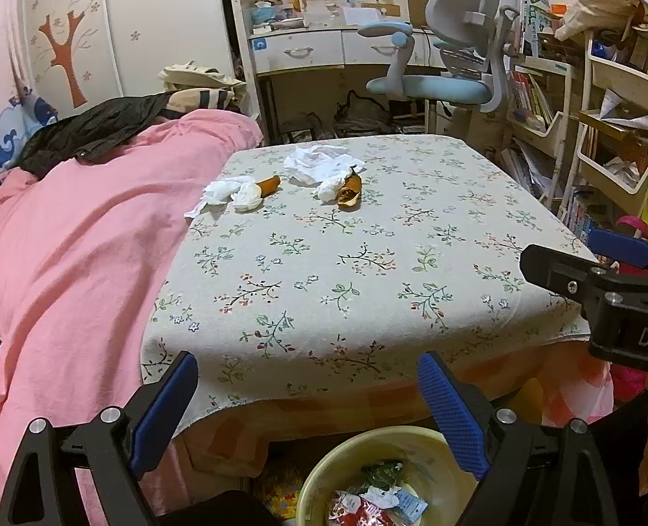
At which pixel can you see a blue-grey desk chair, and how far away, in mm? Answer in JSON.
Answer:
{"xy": [451, 60], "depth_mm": 667}

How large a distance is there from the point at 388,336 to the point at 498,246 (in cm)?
17.1

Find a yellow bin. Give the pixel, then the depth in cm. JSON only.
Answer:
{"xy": [323, 479], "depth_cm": 28.1}

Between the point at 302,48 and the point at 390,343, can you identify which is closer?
the point at 390,343

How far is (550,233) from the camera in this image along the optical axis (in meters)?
0.287

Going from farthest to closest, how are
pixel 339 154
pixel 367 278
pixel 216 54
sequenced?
pixel 216 54 > pixel 339 154 > pixel 367 278

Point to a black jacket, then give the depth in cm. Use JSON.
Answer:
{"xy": [94, 129], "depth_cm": 66.4}

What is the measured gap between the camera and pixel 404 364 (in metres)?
0.231

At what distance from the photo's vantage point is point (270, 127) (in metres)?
1.429

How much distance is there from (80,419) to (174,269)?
0.606 feet

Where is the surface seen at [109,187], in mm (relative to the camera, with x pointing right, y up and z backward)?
(-329, 121, -355)

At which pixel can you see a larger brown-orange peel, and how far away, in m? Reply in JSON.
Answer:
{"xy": [350, 192], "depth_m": 0.371}

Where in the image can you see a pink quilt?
(46,274)

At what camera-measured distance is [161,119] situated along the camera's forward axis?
70.6 centimetres

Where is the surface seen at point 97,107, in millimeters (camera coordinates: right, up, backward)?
(-888, 639, -784)

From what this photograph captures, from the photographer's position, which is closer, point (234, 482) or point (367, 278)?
point (367, 278)

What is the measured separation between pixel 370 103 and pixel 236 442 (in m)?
1.900

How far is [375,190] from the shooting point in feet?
1.312

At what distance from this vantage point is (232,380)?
0.232 metres

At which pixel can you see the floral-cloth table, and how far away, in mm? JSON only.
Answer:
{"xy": [356, 270], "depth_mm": 268}

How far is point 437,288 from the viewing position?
0.238 metres

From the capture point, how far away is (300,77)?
62.38 inches

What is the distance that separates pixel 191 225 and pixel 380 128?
1.547m
